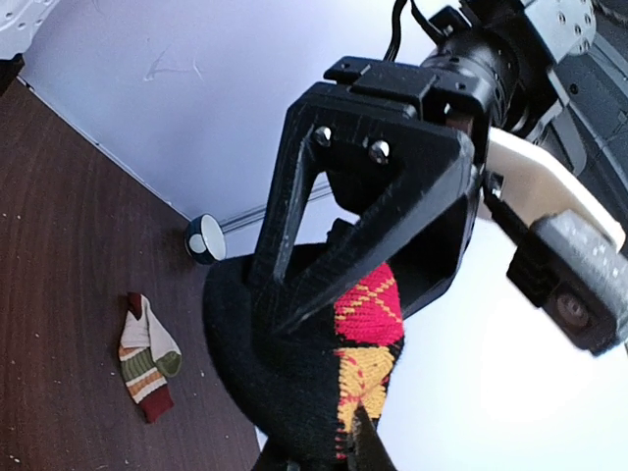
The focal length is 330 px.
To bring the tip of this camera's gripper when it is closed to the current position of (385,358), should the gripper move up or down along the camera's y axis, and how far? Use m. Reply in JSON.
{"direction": "up", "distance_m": 0.018}

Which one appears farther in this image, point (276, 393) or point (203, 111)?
point (203, 111)

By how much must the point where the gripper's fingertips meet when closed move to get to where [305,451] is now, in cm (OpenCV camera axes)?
(-0.5, -0.7, -3.1)

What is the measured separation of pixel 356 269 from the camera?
0.088 meters

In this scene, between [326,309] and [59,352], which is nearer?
[326,309]

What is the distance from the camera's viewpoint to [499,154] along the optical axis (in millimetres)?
113

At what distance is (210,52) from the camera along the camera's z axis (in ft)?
1.536

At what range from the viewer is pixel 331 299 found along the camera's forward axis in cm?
8.9

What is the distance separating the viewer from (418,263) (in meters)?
0.150

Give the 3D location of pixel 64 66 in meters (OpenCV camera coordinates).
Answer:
(-0.407, -0.267, 0.376)

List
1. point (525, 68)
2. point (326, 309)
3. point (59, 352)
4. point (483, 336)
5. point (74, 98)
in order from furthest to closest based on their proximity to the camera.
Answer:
1. point (483, 336)
2. point (74, 98)
3. point (59, 352)
4. point (525, 68)
5. point (326, 309)

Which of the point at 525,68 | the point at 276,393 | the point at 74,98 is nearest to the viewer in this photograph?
the point at 276,393

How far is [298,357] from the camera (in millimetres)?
74

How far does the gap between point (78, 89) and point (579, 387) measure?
1.216m

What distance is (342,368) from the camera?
7.3 centimetres

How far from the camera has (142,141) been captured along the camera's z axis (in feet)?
1.894

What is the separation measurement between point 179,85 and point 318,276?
0.547 metres

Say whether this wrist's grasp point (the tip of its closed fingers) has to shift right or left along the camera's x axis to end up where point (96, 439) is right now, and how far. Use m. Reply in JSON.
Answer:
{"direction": "left", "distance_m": 0.268}

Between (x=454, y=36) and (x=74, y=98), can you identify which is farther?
(x=74, y=98)

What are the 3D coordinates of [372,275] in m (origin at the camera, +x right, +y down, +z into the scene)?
(0.017, 0.014, 0.107)

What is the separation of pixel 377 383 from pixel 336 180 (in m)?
0.088

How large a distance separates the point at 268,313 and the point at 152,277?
53.9 centimetres

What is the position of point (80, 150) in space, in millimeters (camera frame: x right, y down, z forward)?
(-382, -133, 429)

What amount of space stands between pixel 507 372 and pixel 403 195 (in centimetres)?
76.7

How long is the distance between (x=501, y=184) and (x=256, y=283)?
0.102 meters

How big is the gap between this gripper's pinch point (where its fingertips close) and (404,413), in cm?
69.7

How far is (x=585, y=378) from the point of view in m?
0.579
